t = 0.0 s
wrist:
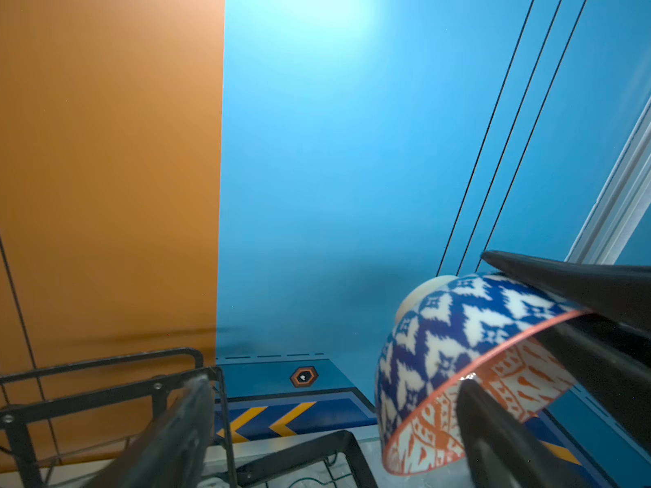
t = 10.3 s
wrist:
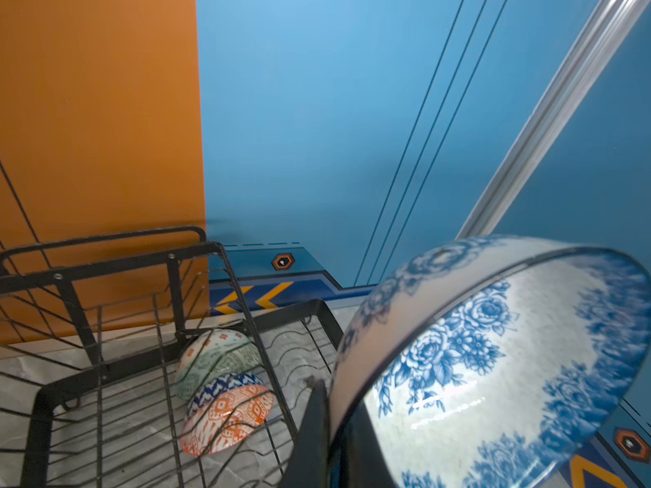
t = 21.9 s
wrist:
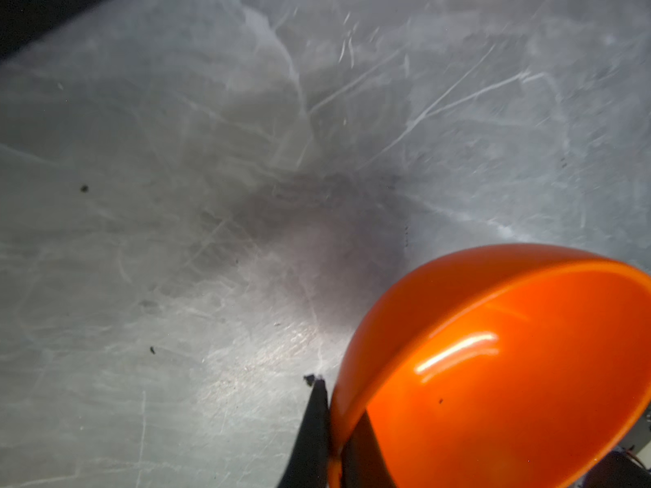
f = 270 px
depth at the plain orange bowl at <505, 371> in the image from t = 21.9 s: 0.122 m.
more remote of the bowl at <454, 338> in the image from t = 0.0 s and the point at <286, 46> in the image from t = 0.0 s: The point at <286, 46> in the image from t = 0.0 s.
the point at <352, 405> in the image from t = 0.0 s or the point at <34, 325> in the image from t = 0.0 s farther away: The point at <352, 405> in the image from t = 0.0 s.
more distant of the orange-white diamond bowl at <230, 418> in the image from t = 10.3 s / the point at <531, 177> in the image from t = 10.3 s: The point at <531, 177> in the image from t = 10.3 s.
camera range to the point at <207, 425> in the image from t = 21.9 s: 0.162 m.
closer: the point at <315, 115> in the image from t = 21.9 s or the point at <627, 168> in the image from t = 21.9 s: The point at <315, 115> in the image from t = 21.9 s.
